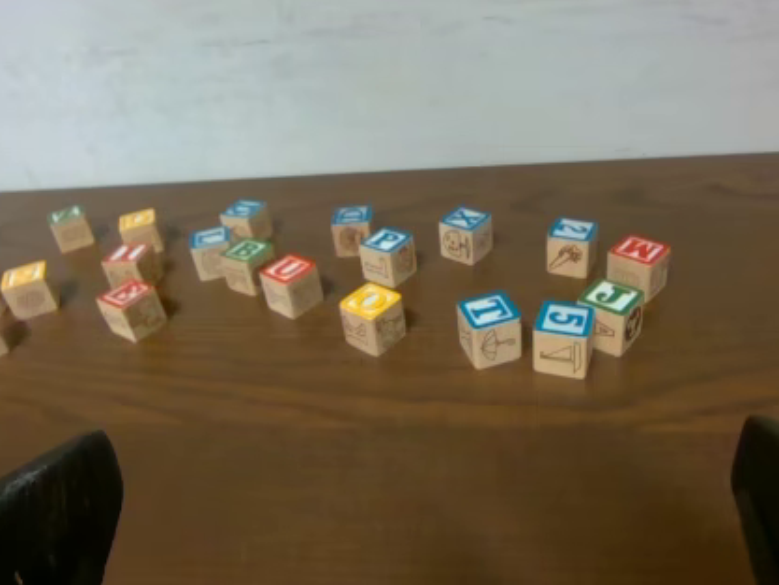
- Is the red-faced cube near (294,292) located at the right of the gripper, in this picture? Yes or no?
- no
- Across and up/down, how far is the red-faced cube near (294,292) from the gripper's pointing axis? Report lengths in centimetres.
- 8.4 cm left, then 12.1 cm down.
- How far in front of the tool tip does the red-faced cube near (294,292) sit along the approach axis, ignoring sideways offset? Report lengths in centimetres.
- 29.6 cm forward.
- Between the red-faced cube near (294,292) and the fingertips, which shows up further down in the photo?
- The fingertips.
